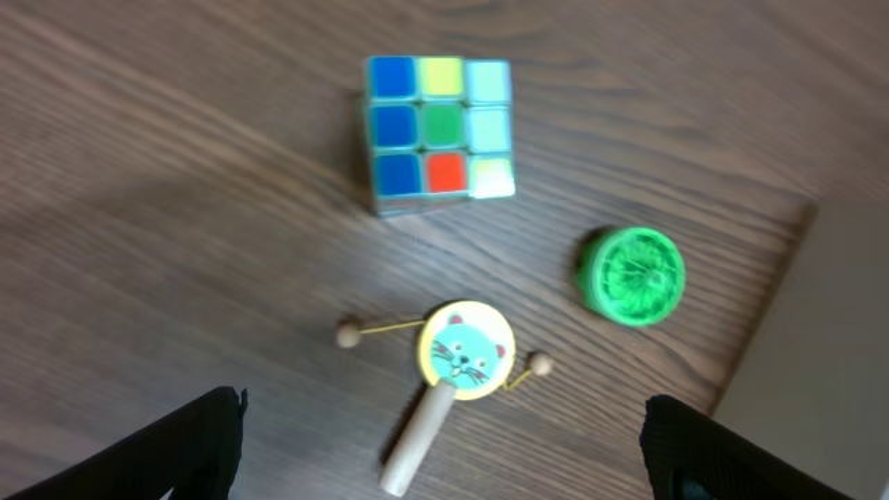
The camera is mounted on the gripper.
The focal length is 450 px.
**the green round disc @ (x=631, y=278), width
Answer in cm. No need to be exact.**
5 cm.

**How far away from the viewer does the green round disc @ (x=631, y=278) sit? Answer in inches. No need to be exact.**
9 in.

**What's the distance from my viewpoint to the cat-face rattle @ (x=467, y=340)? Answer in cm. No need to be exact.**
23 cm.

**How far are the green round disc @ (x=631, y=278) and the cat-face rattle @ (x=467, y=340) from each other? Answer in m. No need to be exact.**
0.09 m.

